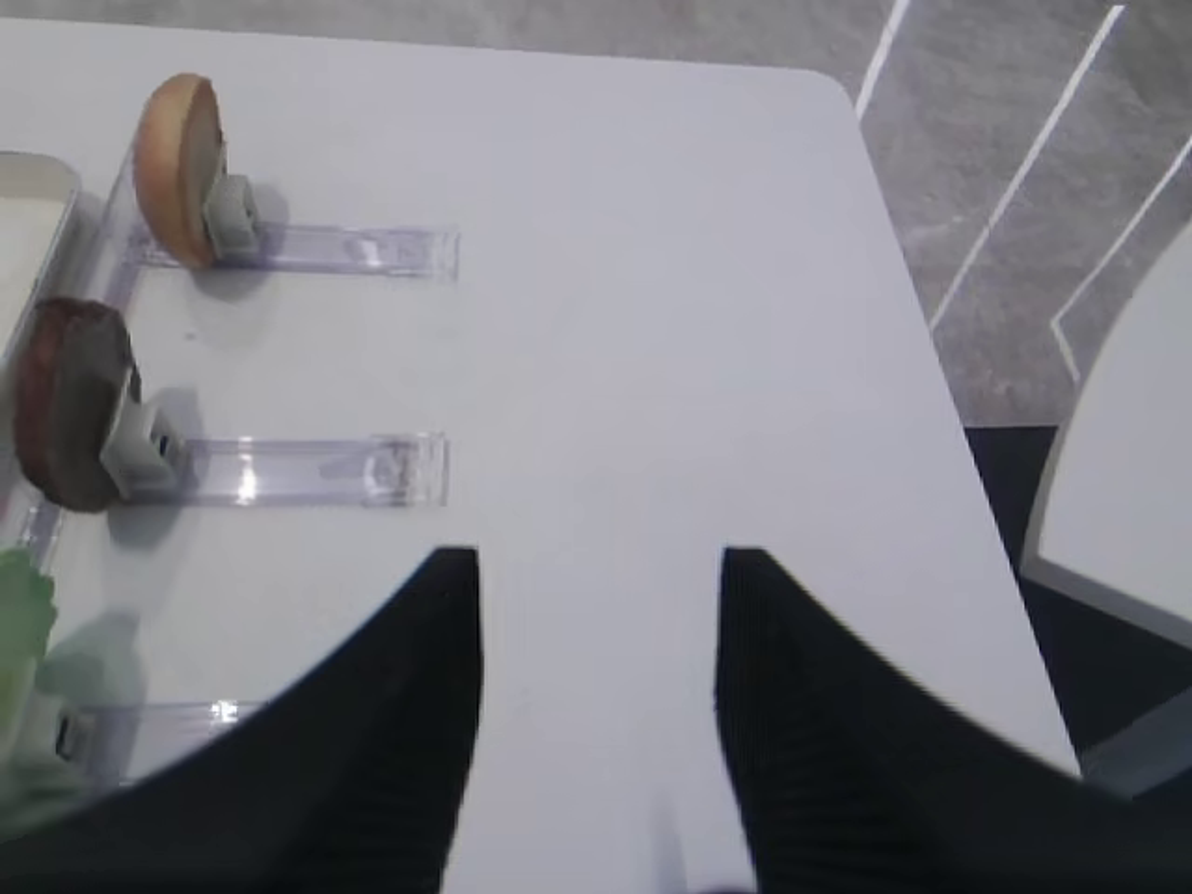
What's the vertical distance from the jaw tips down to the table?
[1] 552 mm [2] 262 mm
2
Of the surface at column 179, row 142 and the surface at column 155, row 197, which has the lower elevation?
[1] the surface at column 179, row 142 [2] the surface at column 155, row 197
2
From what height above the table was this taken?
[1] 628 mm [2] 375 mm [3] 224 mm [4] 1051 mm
2
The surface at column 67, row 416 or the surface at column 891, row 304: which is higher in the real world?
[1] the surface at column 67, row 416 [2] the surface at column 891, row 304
1
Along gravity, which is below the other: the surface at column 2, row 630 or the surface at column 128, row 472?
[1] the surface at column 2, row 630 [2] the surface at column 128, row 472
2
